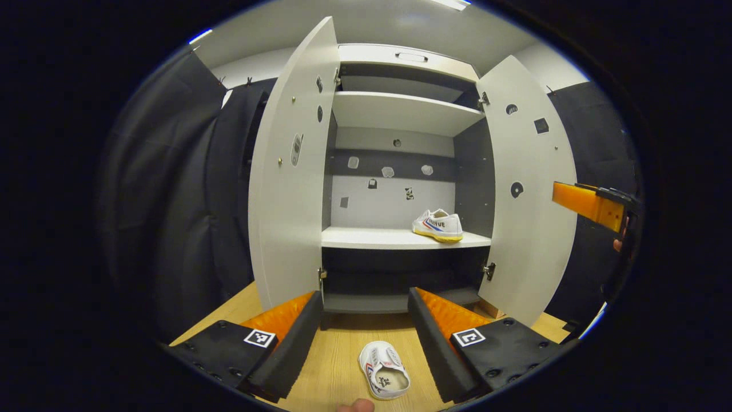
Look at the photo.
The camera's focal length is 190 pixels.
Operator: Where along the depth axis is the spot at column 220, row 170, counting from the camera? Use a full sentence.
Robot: The z-distance from the camera to the spot at column 220, row 170 is 68.7 centimeters.
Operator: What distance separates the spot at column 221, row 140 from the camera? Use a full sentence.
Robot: The camera depth at the spot at column 221, row 140 is 67.4 centimeters.
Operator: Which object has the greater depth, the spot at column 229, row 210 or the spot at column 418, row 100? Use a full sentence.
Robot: Of the spot at column 229, row 210 and the spot at column 418, row 100, the one with the larger depth is the spot at column 229, row 210.
